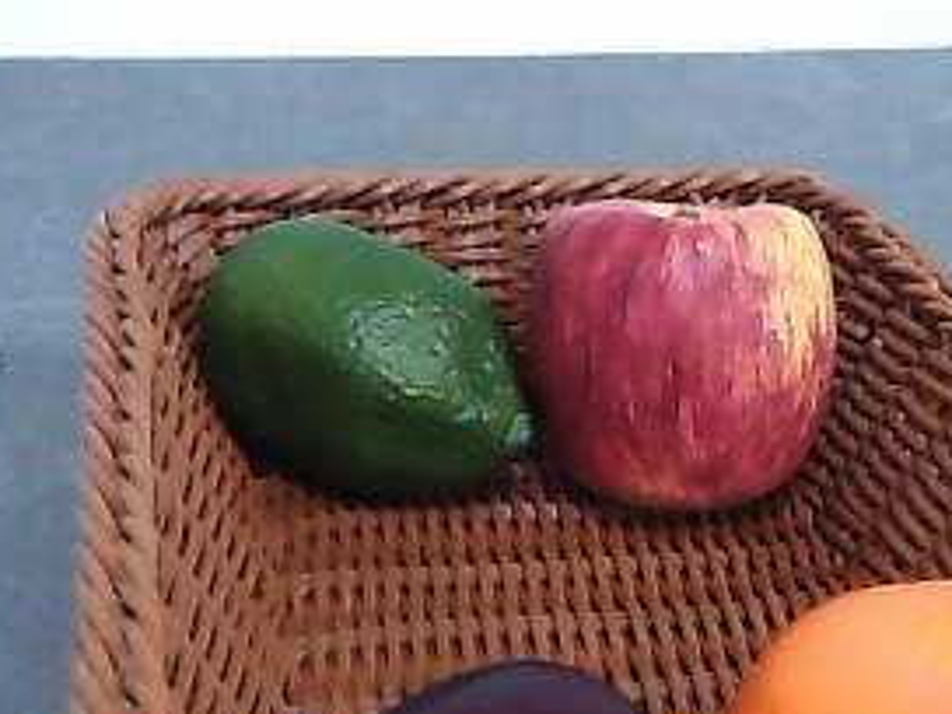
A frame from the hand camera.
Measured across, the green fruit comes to 5.7 cm.
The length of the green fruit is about 8.1 cm.
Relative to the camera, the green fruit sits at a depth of 34.5 cm.
